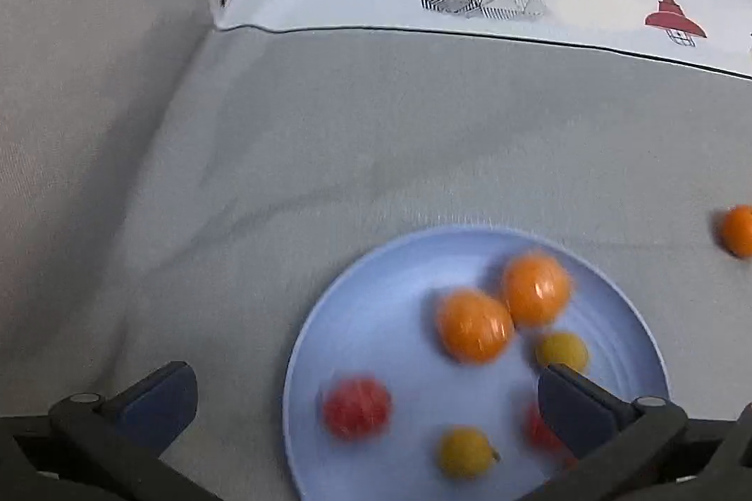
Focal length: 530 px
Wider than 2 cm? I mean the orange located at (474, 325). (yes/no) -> Yes
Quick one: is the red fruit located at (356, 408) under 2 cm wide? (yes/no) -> No
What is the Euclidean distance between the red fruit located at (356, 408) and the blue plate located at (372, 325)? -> 5 cm
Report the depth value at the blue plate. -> 27 cm
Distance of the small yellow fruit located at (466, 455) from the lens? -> 23 cm
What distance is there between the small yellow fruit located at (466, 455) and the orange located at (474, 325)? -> 6 cm
